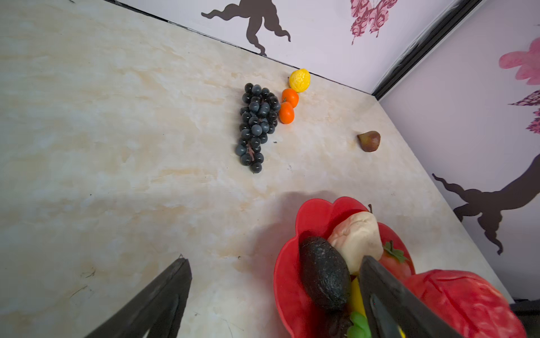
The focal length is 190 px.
How big is the gap between the gripper tips and the avocado seen at (325, 276) (metres)? Round it. 0.16 meters
What advance is still needed to bring the fingertips level with the bowl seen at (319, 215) (metres)? Round it. 0.16 meters
The bowl on the left side of the tool? no
